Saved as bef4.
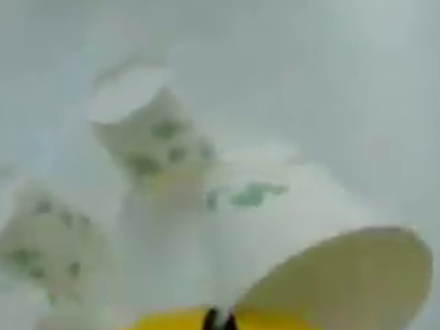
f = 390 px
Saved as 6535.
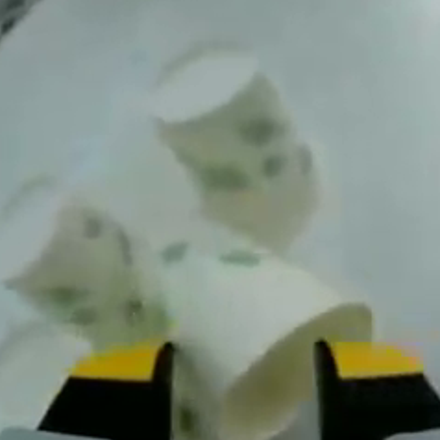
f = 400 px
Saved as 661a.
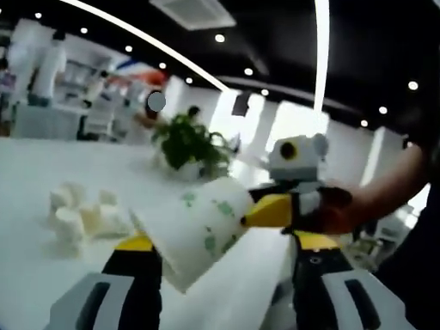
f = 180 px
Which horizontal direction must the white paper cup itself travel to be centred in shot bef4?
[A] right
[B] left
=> A
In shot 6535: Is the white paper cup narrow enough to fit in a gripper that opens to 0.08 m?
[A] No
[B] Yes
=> B
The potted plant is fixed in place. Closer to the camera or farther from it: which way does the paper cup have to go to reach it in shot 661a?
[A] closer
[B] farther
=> B
